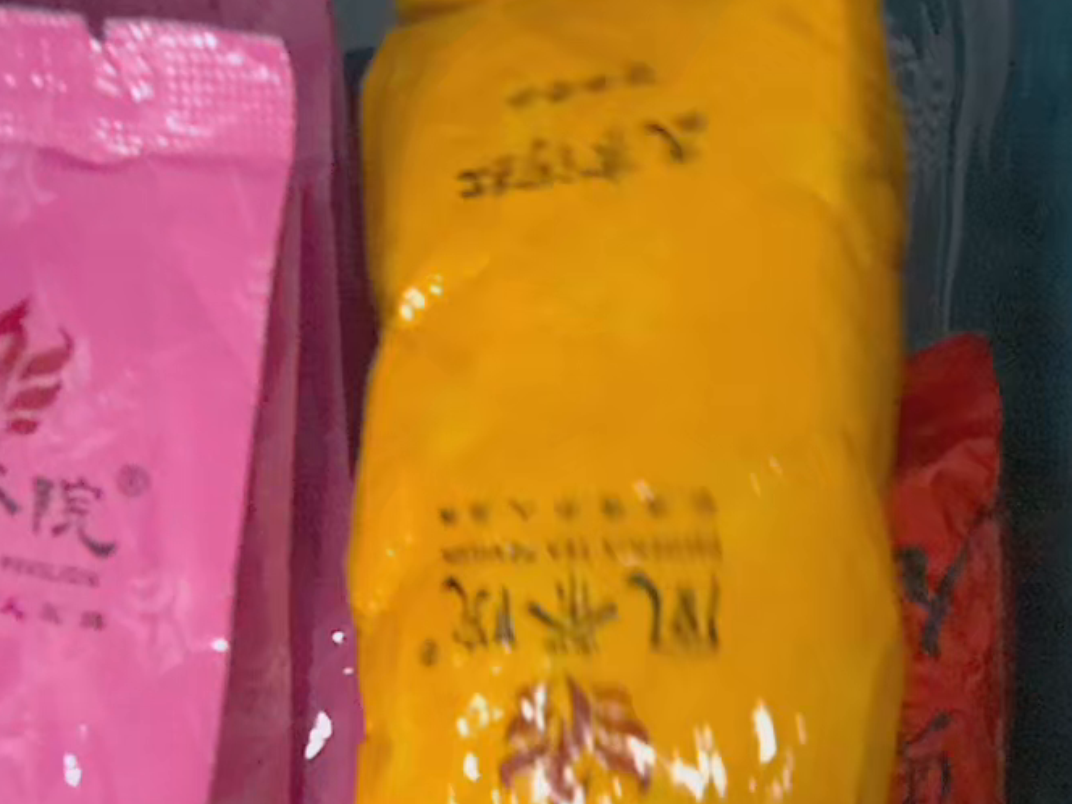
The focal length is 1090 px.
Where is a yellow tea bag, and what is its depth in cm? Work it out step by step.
Pixel: (623, 601)
Opposite edges: (363, 440), (891, 444)
Size in the image = √((891 − 363)² + (444 − 440)²) = 528 px
True size ≈ 5.3 cm
Depth = focal length × true size / size in the image = 1090 × 5.3 / 528 = 10.9 cm
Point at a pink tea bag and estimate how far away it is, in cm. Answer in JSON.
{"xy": [31, 609], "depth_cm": 11.7}
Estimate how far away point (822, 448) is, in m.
0.103
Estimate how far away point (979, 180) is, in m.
0.149
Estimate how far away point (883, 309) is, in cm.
11.1
